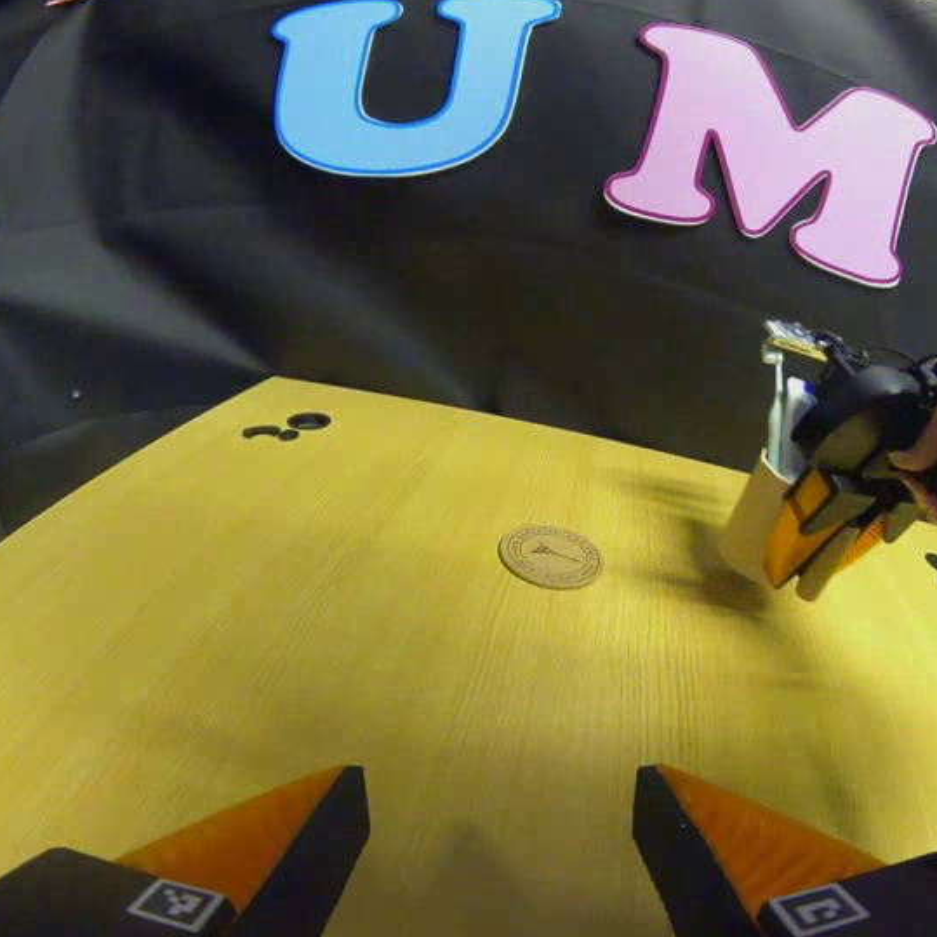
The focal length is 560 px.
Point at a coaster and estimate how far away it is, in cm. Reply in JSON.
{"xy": [550, 557], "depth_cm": 47.2}
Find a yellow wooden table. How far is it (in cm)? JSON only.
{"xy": [372, 710], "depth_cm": 30.3}
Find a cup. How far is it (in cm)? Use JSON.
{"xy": [753, 518], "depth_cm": 43.2}
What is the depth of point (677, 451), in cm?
71.6
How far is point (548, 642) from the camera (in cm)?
37.9
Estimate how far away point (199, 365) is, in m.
0.653
